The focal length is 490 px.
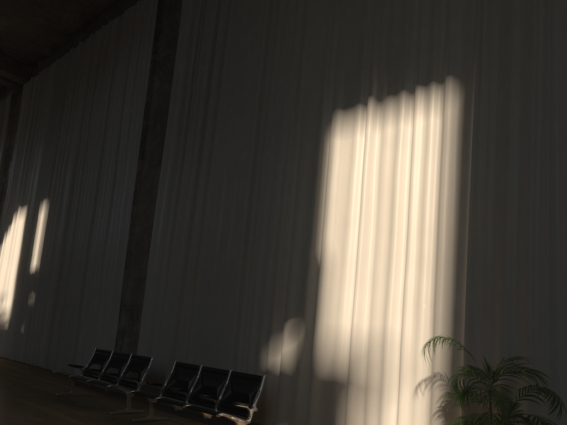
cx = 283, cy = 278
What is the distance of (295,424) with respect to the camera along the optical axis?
20.7 ft

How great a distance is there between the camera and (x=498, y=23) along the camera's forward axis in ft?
17.5

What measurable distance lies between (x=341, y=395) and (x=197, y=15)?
25.3 ft

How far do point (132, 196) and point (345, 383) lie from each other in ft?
21.1

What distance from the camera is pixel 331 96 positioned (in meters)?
6.84

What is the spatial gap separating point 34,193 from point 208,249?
825cm

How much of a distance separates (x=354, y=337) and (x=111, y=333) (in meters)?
5.88

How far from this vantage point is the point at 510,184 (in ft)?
16.2

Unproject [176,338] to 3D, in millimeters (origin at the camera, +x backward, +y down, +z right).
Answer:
(-8331, 1040, -1834)

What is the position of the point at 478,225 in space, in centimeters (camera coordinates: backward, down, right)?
(-514, -56, 206)

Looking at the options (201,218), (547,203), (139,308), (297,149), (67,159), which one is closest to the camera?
(547,203)

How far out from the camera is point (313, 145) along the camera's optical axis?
22.6ft

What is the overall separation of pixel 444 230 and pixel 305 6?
4.42 meters

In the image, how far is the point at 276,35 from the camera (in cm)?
778

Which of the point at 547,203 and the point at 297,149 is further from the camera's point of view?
the point at 297,149

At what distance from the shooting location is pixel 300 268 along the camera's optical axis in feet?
22.0

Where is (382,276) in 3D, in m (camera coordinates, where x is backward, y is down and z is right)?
(-5.82, -0.02, 1.19)

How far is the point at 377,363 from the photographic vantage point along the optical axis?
18.6 feet

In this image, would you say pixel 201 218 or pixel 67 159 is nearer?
pixel 201 218

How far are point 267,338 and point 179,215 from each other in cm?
317

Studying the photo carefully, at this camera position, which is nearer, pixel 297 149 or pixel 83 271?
pixel 297 149

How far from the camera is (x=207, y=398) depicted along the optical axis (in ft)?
19.5

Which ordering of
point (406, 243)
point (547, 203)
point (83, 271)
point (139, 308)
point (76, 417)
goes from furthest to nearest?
point (83, 271), point (139, 308), point (76, 417), point (406, 243), point (547, 203)
